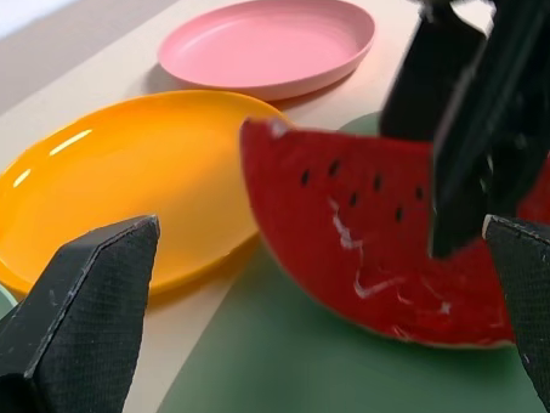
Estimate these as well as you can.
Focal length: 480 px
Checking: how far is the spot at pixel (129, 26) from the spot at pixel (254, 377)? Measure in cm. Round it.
53 cm
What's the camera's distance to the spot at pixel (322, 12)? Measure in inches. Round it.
19 in
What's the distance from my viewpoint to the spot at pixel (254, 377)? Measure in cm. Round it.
20 cm
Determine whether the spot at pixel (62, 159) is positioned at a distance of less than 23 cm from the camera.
No
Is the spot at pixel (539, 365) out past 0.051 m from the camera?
Yes
